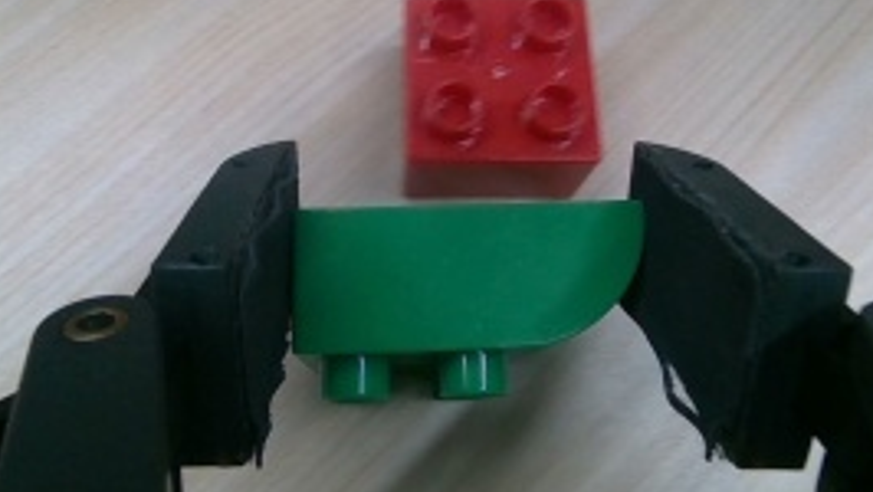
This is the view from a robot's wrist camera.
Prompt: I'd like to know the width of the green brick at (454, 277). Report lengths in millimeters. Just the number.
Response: 24

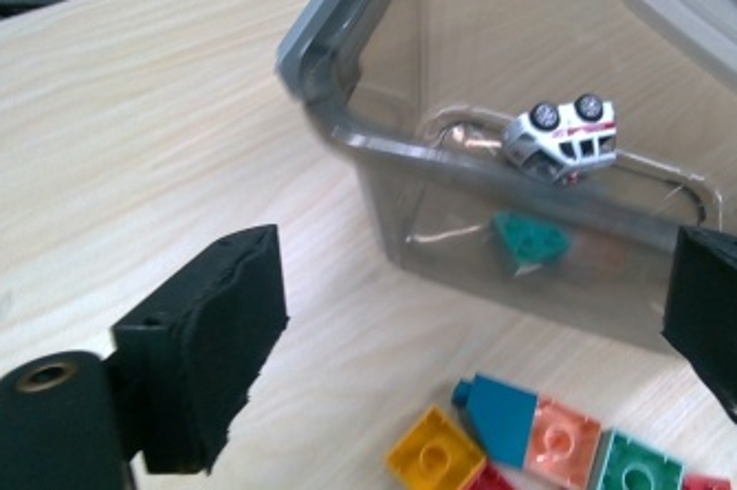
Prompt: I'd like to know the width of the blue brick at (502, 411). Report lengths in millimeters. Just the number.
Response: 28

